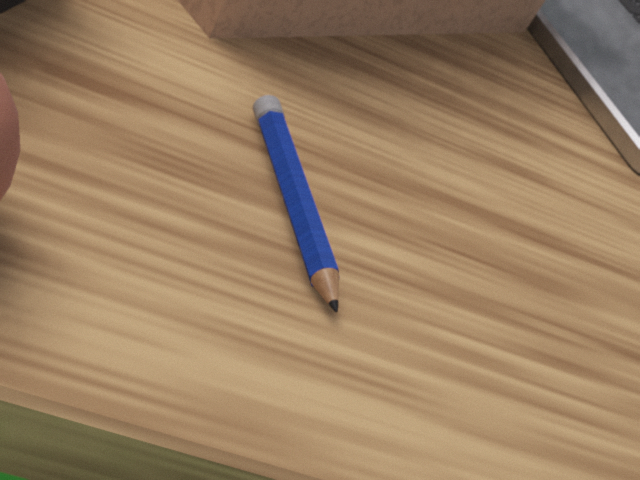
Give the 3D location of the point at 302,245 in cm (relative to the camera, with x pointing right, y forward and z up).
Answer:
(-0.5, 23.6, -0.2)

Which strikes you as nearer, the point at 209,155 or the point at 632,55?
the point at 209,155

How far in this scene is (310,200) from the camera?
0.246m

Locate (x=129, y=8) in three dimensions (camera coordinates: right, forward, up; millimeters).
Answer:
(-65, 294, 79)

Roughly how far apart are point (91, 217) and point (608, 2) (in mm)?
379

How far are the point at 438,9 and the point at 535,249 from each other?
0.434 ft

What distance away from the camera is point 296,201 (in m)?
0.245

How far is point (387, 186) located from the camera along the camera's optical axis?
285 millimetres

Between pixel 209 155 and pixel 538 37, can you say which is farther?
pixel 538 37

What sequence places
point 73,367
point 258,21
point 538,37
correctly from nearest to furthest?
point 73,367 < point 258,21 < point 538,37

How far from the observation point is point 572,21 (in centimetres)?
44.3

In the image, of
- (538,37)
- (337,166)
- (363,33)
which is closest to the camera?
(337,166)

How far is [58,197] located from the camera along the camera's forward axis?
217mm

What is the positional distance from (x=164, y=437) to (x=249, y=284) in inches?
2.13

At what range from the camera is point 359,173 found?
0.283 m

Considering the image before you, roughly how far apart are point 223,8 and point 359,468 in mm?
170

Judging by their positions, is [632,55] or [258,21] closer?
[258,21]

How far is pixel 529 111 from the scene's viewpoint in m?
0.373

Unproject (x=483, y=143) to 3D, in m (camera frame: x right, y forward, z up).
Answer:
(0.064, 0.334, 0.038)

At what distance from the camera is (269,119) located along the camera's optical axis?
0.268 m

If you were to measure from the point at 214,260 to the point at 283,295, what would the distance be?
0.020 meters

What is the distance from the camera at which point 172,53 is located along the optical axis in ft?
0.937
